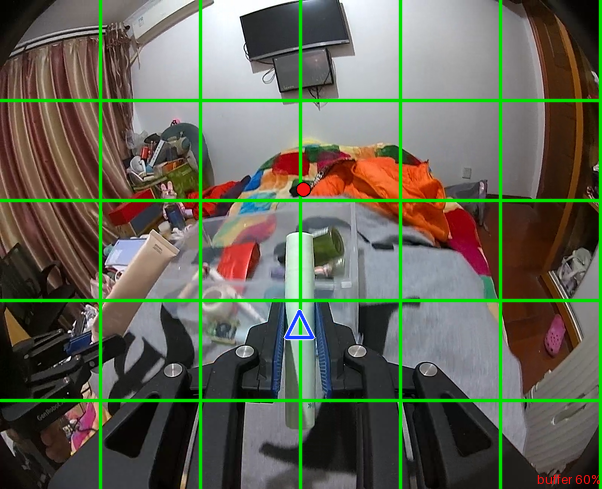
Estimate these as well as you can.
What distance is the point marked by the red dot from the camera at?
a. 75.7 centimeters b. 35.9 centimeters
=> a.
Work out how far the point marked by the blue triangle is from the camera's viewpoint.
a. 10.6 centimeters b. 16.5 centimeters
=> a.
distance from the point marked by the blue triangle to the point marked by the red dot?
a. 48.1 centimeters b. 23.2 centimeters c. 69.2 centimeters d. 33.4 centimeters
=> c.
